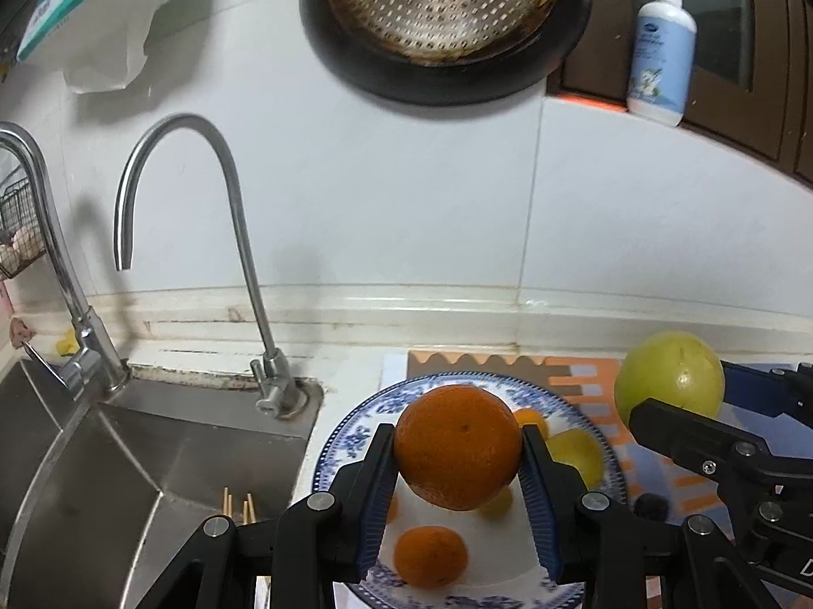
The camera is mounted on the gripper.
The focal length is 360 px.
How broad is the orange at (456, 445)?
1.5 inches.
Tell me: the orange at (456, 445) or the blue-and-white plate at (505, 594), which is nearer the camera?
The orange.
